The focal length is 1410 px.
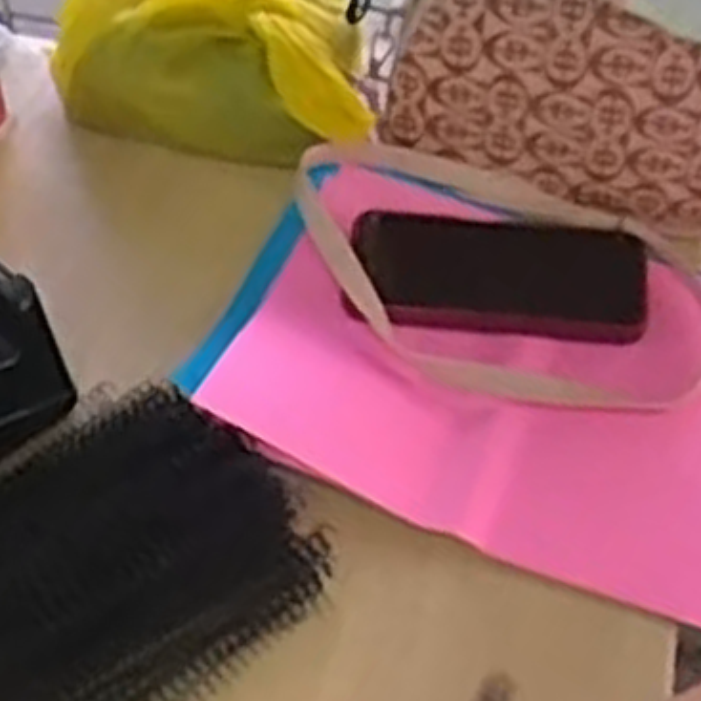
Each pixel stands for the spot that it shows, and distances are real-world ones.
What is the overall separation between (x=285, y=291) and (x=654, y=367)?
0.203 meters

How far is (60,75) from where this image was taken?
0.884 metres

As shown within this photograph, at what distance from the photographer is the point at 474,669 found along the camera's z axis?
25.79 inches

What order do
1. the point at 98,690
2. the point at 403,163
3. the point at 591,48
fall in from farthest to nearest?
the point at 403,163 > the point at 591,48 > the point at 98,690

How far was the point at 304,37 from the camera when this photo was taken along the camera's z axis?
2.660 ft

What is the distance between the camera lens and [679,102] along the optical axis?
78.1cm

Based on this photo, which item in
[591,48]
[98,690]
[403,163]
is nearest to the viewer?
[98,690]

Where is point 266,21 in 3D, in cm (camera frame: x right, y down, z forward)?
(-4.9, -19.1, 81.4)

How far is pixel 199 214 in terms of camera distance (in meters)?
0.845

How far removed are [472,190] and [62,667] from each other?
374 millimetres

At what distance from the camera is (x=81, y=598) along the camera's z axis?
65.9cm

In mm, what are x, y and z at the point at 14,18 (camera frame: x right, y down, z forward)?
(-236, -234, 992)

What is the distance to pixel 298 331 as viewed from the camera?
761 millimetres

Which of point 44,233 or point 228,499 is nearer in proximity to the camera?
point 228,499

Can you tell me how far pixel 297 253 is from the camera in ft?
2.537

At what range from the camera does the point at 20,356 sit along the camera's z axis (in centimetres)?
70.1

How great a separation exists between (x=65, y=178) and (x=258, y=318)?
18.6cm

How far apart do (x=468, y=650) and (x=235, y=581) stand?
113mm

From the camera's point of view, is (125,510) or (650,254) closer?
(125,510)

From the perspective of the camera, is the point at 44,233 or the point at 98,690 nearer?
the point at 98,690

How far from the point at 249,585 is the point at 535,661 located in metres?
0.137

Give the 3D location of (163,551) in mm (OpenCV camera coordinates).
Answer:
(-87, 93, 672)

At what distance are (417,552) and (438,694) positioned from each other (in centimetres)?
6.8
